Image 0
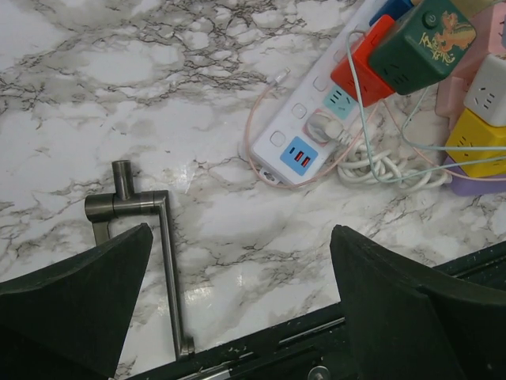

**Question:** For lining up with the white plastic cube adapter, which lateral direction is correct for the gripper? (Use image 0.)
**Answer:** Right

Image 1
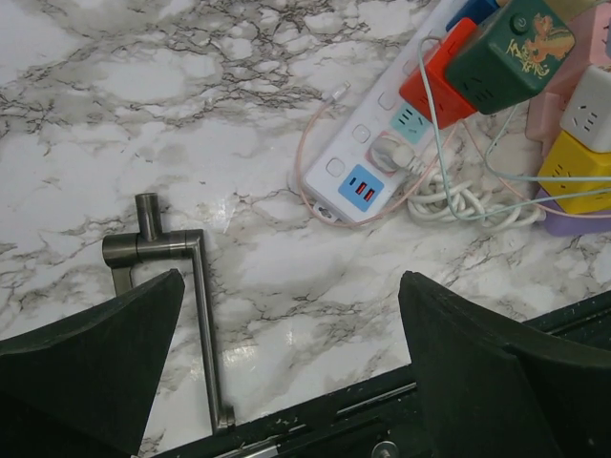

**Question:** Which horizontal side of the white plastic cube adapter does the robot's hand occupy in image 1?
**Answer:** Left

